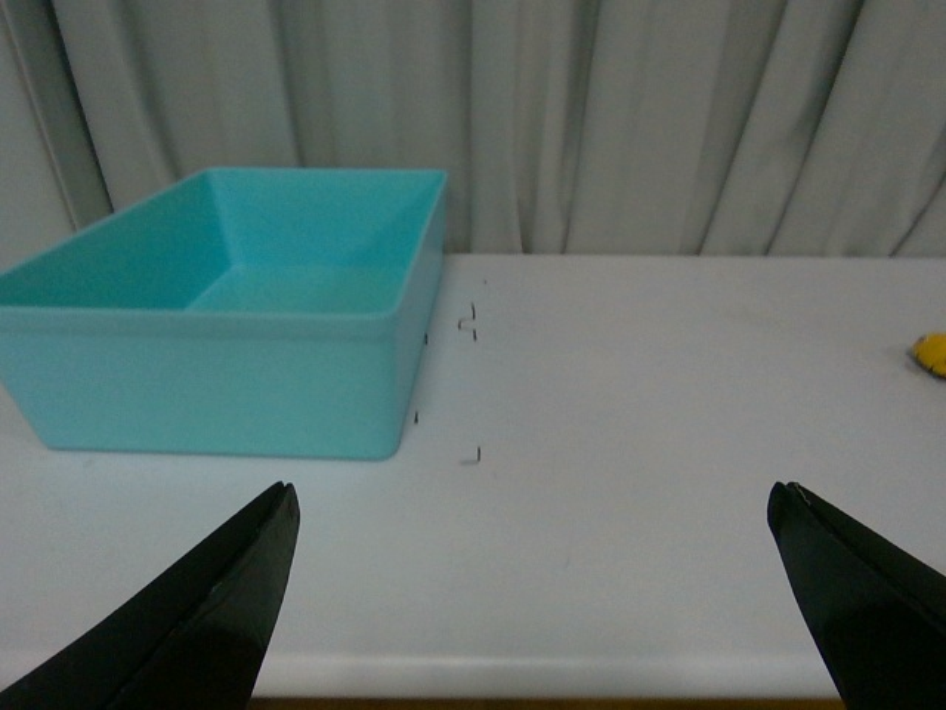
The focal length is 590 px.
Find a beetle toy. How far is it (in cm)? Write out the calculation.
Position in the image: (929, 351)
Edge pixels: (927, 335), (927, 372)
Span in the image = 372 − 335 = 37 px
Actual span ≈ 3.1 cm
Depth = focal length × actual span / span in the image = 590 × 3.1 / 37 = 49.4 cm
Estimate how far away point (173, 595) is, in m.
0.071
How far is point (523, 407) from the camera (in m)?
0.422
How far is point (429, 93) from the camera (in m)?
0.552
